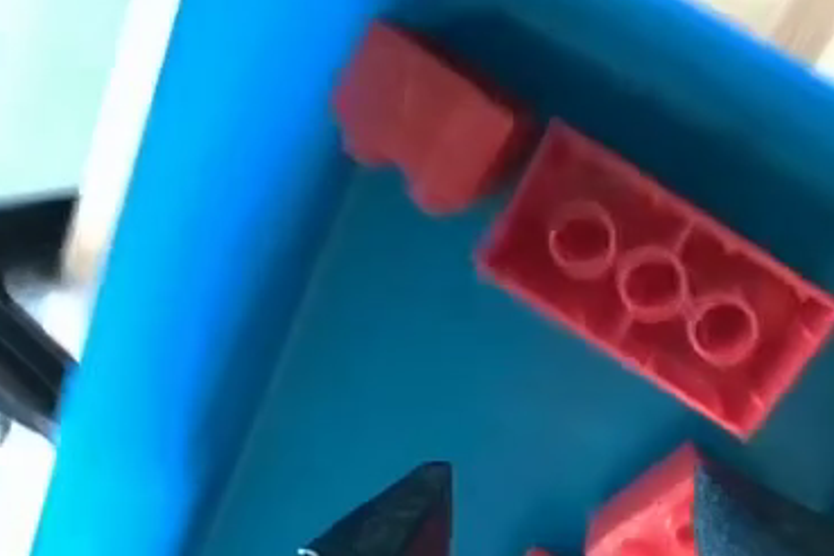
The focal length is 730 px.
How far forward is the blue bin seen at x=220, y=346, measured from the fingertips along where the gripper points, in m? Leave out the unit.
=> 0.060
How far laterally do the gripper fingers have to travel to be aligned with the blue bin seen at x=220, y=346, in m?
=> left by 0.078
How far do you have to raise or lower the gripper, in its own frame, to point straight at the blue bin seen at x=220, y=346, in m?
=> up by 0.005
